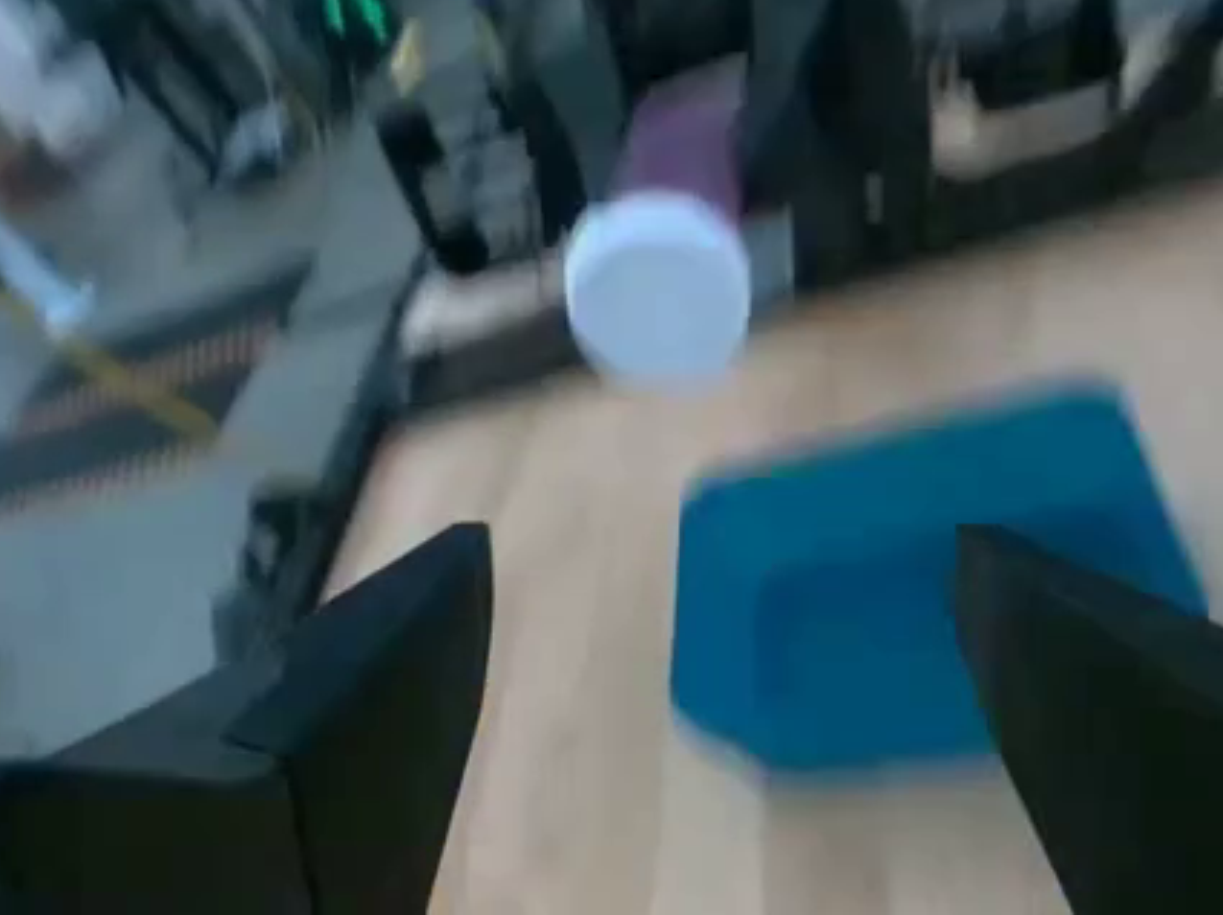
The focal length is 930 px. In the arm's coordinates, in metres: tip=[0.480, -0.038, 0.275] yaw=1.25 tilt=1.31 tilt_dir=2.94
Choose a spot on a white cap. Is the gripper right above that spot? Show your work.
White cap: at (657, 289)
Where the gripper would land: below the image
Gap right in the image ~ 0.000 m
Gap up in the image ~ 0.039 m
Image right, in the arm's axes = (cos(yaw), sin(yaw)) = (cos(1.25), sin(1.25)) = (0.315, 0.949)
Image up, in the arm's axes = (-sin(yaw), cos(yaw)) = (-0.949, 0.315)
Move = gap right * image right + gap up * image up = 0.000 * (0.315, 0.949) + 0.039 * (-0.949, 0.315) = (-0.037, 0.012) m
Goal = tip + move = (0.480, -0.038) + (-0.037, 0.012) = (0.443, -0.026) m
Length of the move = sqrt((-0.037)**2 + 0.012**2) = 0.039 m
Lined up (within 0.02 m)? 0.039 >= 0.02, so no
